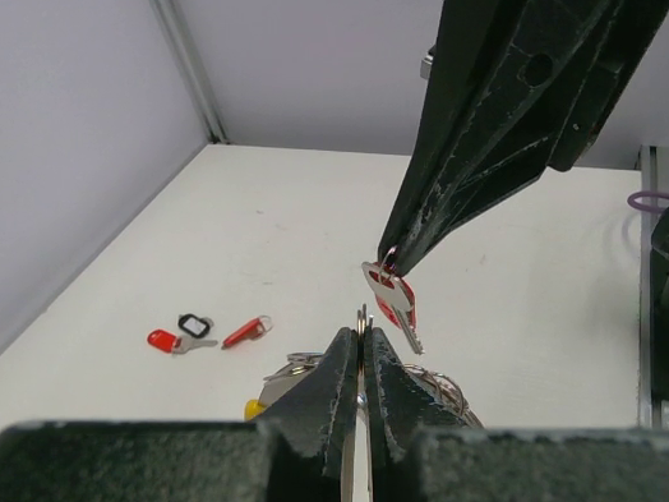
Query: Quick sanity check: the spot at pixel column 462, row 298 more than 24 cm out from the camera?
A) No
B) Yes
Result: B
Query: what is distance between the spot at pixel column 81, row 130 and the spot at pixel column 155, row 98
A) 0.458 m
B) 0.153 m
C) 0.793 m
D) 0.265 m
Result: B
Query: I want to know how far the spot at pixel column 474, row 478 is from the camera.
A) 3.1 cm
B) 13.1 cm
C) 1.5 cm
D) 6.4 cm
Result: A
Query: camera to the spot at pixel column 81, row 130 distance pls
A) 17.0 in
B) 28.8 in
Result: B
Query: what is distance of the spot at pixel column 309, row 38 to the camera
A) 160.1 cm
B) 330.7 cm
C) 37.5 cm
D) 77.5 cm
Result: D
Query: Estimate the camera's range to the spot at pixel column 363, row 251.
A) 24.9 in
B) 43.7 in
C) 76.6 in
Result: A
